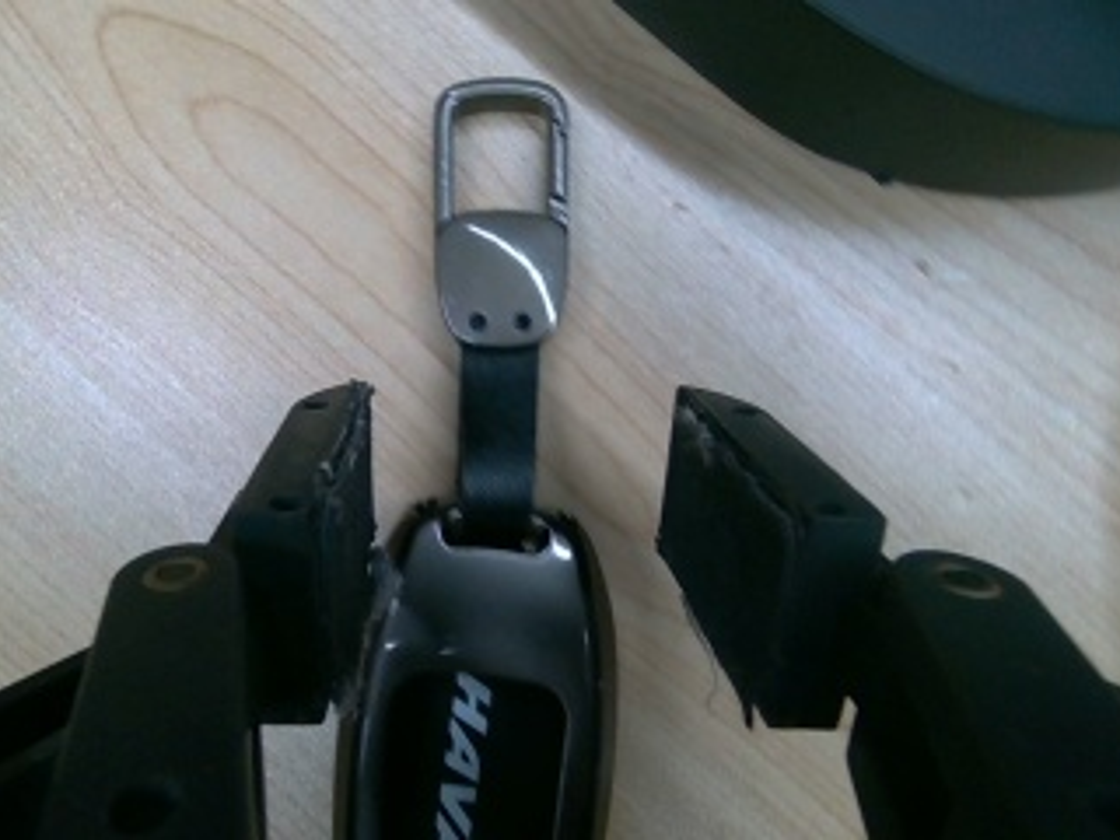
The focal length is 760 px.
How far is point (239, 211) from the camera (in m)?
0.126
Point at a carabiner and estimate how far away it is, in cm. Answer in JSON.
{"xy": [502, 246], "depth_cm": 11.1}
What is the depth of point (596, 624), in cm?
9.2
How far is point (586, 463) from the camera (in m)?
0.125
